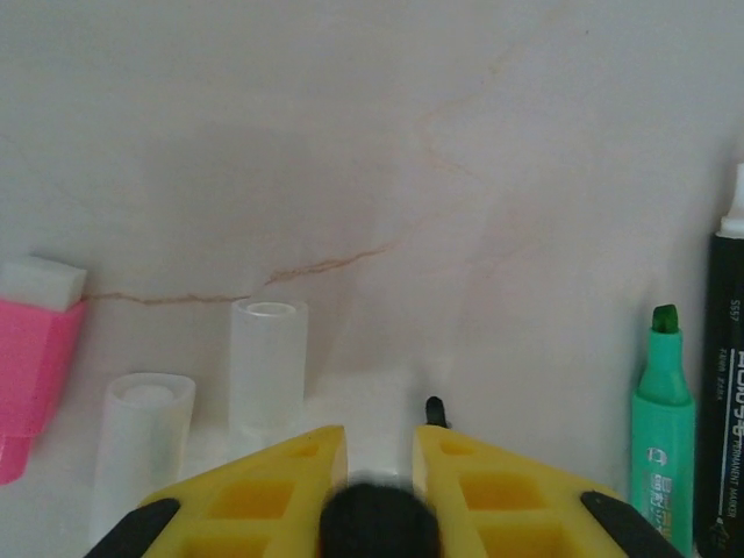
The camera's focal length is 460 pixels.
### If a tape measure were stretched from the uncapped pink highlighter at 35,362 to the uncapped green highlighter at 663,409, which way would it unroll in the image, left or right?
right

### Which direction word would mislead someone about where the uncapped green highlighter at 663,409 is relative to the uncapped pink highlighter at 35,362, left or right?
left

